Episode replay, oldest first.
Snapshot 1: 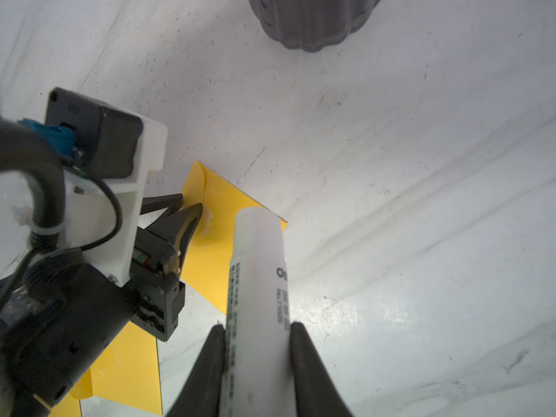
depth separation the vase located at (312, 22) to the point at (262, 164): 6 cm
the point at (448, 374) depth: 20 cm
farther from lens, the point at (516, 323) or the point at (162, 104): the point at (162, 104)
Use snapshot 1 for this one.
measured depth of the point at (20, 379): 10 cm
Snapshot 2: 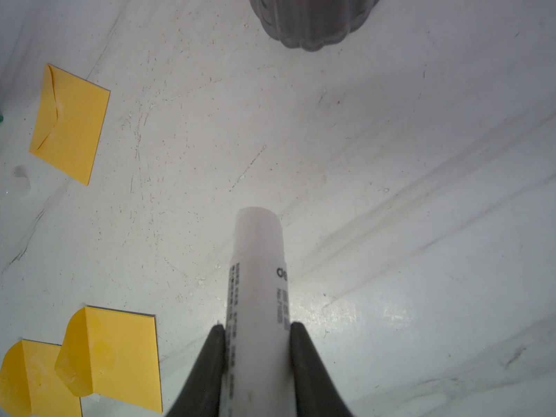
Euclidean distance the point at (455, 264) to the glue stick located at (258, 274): 18 cm
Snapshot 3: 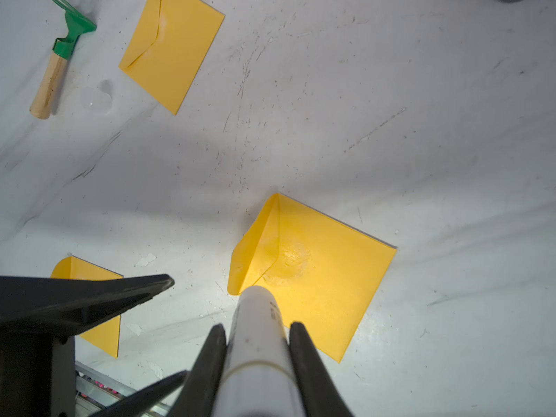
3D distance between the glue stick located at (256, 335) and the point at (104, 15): 41 cm
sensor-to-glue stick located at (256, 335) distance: 8 cm
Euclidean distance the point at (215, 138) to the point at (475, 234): 24 cm
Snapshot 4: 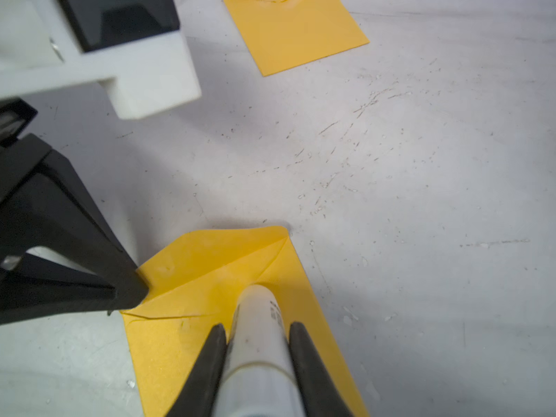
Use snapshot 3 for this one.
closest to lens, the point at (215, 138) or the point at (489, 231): the point at (489, 231)
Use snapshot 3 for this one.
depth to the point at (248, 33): 23 cm
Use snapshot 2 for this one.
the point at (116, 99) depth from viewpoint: 25 cm
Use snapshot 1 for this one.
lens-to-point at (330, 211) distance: 21 cm
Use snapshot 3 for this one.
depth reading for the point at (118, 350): 31 cm
